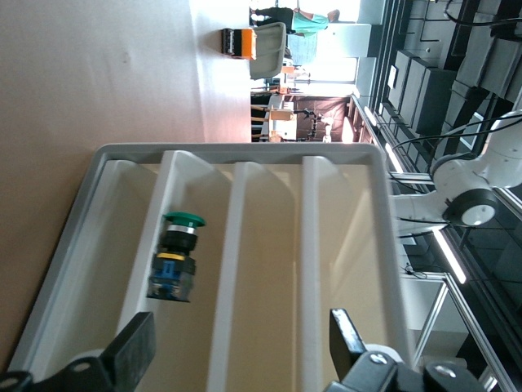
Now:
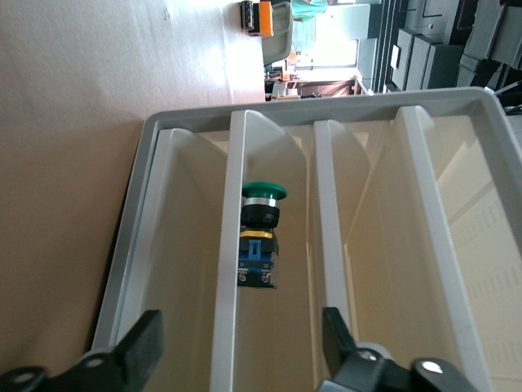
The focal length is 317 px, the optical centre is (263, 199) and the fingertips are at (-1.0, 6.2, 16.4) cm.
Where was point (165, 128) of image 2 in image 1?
[112, 159]
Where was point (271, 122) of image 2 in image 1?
[200, 160]
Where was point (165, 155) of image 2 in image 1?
[108, 182]
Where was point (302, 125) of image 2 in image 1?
[229, 163]
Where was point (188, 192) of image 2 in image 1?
[131, 212]
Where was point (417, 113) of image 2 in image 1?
[316, 163]
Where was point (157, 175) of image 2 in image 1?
[99, 199]
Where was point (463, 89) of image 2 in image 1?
[360, 143]
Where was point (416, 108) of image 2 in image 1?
[316, 158]
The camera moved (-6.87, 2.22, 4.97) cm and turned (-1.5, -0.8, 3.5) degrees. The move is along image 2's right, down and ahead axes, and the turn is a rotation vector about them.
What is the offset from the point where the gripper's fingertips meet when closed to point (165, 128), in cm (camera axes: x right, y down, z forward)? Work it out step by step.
Match in image 1: (112, 159)
Lens distortion: small
With the camera's turn undone = (112, 159) rotated by (1.5, 0.8, -3.5) degrees = (115, 160)
Shift in x = 115 - 165 = -50 px
Pixels from centre = 115 - 263 = -148 px
Depth = (focal length * move right - pixels from centre * move ahead) / shift = (317 * (-6.87) - (-148) * 4.97) / (-50) = (-2177.79 - (-735.56)) / (-50) = -1442.23 / (-50) = 28.8 cm
Right of the camera = (x - centre x) * depth / focal length = (165 - 263) * 28.8 / 317 = -8.9 cm
Down from the camera = (y - centre y) * depth / focal length = (128 - 199) * 28.8 / 317 = -6.5 cm
Offset = (right, down, depth) - fingertips = (-8.9, -6.5, 28.8) - (-1.0, 6.2, 16.4) = (-7.9, -12.7, 12.4) cm
Between the fingers? no
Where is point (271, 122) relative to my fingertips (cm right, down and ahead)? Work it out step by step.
Match in image 1: (200, 160)
Lens distortion: small
With the camera's turn undone = (200, 160) rotated by (1.5, 0.8, -3.5) degrees = (202, 155)
Shift in x = 202 - 271 = -69 px
Pixels from centre = 202 - 263 = -61 px
Depth = (focal length * move right - pixels from centre * move ahead) / shift = (317 * (-6.87) - (-61) * 4.97) / (-69) = (-2177.79 - (-303.17)) / (-69) = -1874.62 / (-69) = 27.2 cm
Right of the camera = (x - centre x) * depth / focal length = (271 - 263) * 27.2 / 317 = 0.7 cm
Down from the camera = (y - centre y) * depth / focal length = (122 - 199) * 27.2 / 317 = -6.6 cm
Offset = (right, down, depth) - fingertips = (0.7, -6.6, 27.2) - (-1.0, 6.2, 16.4) = (1.7, -12.8, 10.8) cm
Between the fingers? no
